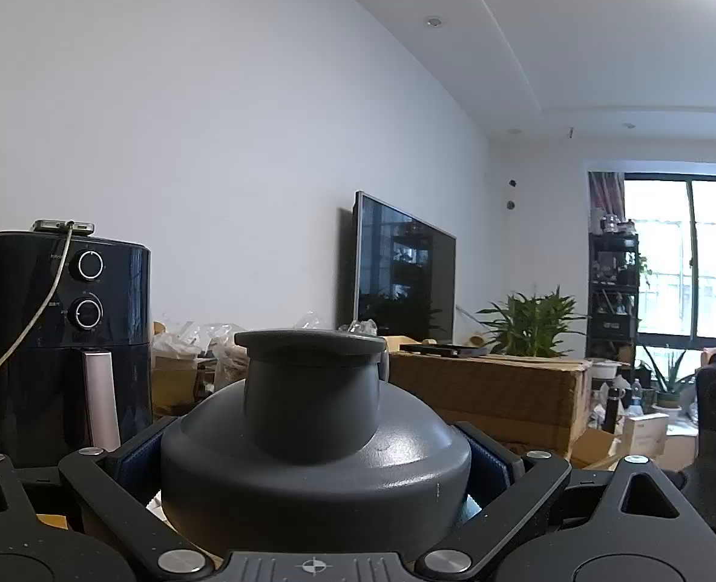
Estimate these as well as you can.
The spot at <485, 7> is at a depth of 5.8 ft.
From the viewpoint of this photo, the spot at <200, 467> is 0.3 ft away.
The spot at <600, 119> lies at roughly 9.0 ft from the camera.
The distance separating the spot at <176, 303> and the spot at <485, 294> is roughly 7.9 ft.
The spot at <485, 294> sits 10.1 ft from the camera.
The z-distance from the camera to the spot at <587, 14> is 5.5 ft.
